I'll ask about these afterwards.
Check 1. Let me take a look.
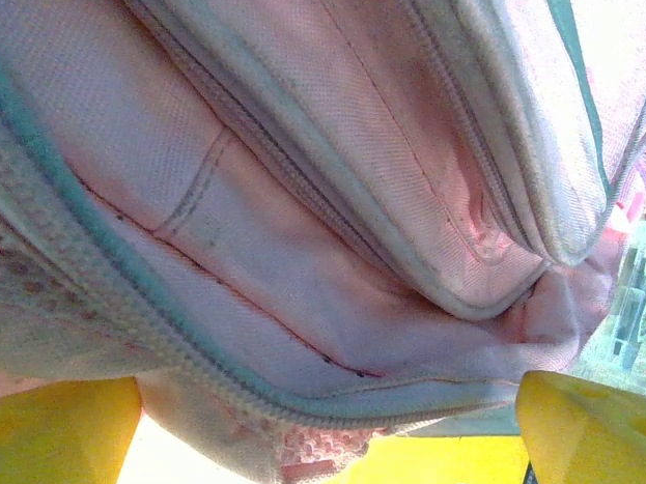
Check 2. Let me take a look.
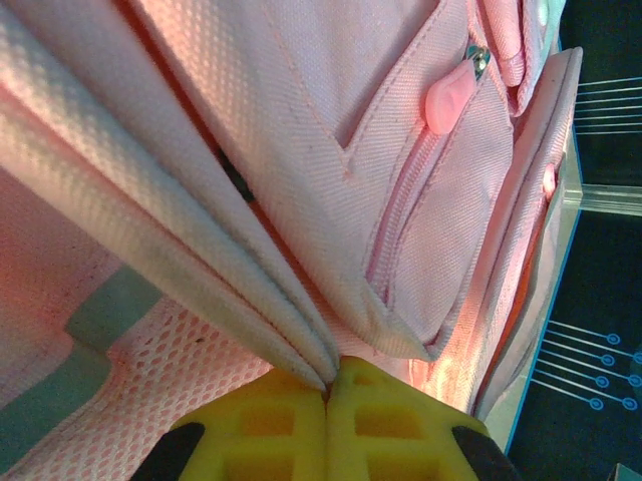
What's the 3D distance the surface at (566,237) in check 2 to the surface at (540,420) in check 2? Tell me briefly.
Just about 0.310 meters.
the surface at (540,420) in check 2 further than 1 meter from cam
No.
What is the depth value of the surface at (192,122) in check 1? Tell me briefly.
Close to 0.083 meters.
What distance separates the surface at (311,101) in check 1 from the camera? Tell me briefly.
Roughly 0.085 meters.
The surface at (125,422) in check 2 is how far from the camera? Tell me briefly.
Roughly 0.078 meters from the viewpoint.
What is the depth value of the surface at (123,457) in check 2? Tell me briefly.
About 0.078 meters.
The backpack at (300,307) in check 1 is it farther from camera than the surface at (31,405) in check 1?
Yes.
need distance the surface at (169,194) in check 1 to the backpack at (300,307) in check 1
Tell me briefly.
0.040 meters
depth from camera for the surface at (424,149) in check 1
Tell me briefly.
Close to 0.103 meters.
